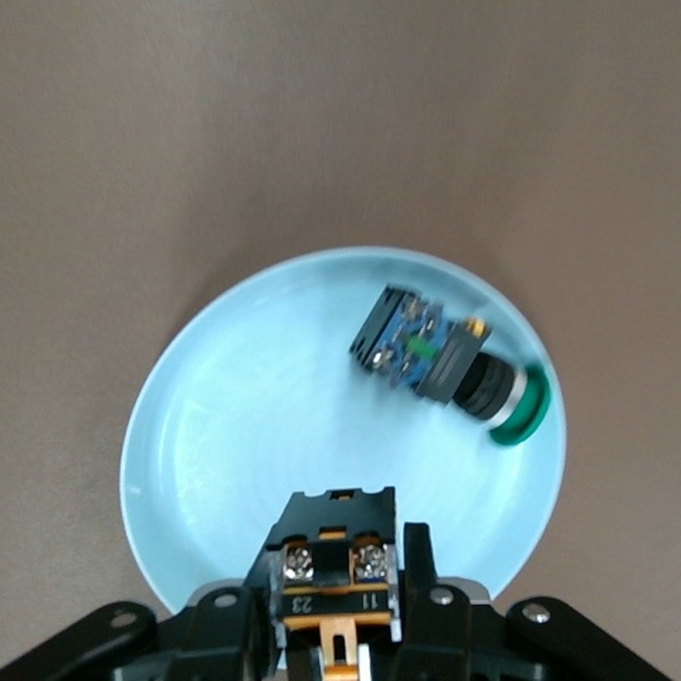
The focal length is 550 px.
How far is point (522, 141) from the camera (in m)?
0.232
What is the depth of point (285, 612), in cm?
11.3
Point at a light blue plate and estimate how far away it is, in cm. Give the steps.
Position in the image: (256, 410)
Edges: (126, 437), (564, 414)
Size in pixels = sqrt((564 - 126)^2 + (437 - 414)^2) = 439 px
Physical size ≈ 17.7 cm
Distance = focal length * physical size / size in pixels = 550 * 17.7 / 439 = 22.2 cm
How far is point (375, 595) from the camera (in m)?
0.114
